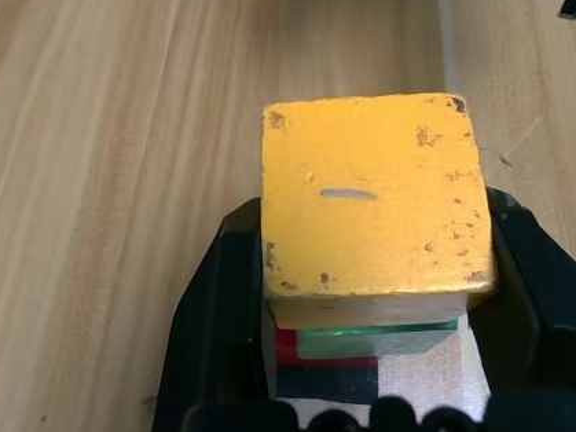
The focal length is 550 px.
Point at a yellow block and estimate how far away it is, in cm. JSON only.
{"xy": [377, 224], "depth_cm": 10.3}
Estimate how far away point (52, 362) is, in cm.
20.9
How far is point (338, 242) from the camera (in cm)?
10.2
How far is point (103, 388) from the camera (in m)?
0.21
